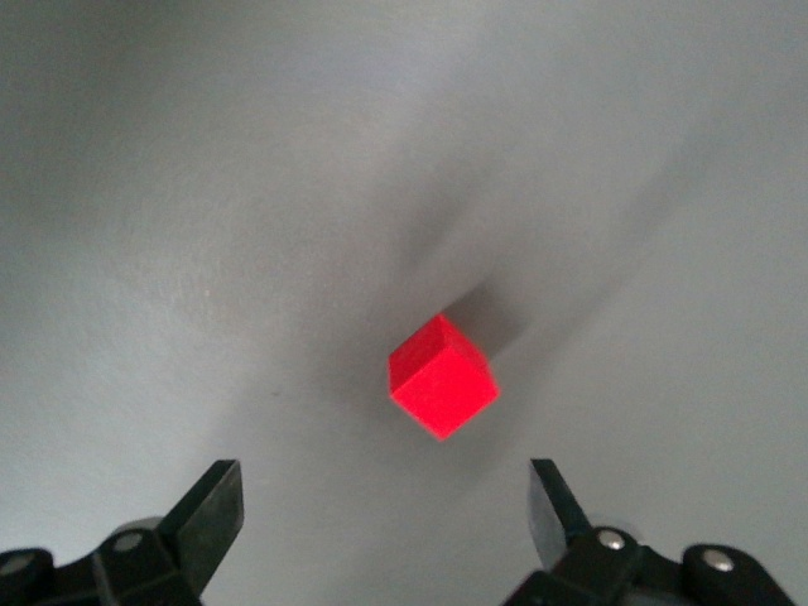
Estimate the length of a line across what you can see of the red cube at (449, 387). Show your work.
Real span ≈ 5.0 cm
Edge pixels: (404, 342), (475, 413)
Span in pixels = √((475 - 404)² + (413 - 342)²) = 100 px
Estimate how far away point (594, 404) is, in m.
0.270
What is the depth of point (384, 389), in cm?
25.7
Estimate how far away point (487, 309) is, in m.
0.243
